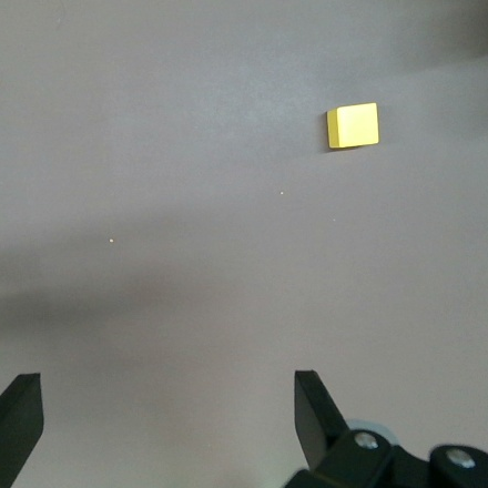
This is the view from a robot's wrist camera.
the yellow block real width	59mm
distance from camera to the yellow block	529mm
